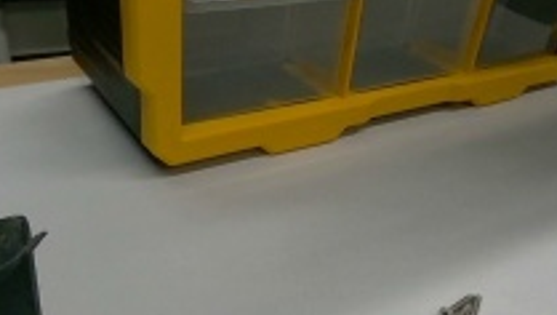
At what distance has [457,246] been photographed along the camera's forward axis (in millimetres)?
300

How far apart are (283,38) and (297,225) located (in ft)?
0.370

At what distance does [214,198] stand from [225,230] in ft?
0.099

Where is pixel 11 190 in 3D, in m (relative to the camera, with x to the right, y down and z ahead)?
(-0.144, 0.018, 0.308)

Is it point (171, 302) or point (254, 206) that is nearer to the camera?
point (171, 302)

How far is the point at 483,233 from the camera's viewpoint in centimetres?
31.4

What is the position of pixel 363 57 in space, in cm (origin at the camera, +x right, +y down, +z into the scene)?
(5.6, -6.5, 38.9)

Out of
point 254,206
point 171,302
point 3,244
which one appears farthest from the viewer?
point 254,206

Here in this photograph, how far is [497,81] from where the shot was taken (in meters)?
0.456

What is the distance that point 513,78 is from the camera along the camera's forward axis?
46.7cm

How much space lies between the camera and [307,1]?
0.324 metres

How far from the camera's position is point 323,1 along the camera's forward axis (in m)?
0.348

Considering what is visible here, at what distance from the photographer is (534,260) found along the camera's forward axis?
0.296 meters

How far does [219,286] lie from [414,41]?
23.8 cm

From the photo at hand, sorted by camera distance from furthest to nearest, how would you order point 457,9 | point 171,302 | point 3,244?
point 457,9 > point 171,302 > point 3,244

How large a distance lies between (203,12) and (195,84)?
0.048 m

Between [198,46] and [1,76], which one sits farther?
[1,76]

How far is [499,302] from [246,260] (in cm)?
12.0

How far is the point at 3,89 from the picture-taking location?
41.8cm

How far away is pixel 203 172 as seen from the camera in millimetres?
343

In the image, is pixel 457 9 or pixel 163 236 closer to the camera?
pixel 163 236

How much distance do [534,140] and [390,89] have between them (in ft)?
0.370

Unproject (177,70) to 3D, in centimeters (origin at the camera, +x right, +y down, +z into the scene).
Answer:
(-5.2, -4.4, 30.0)
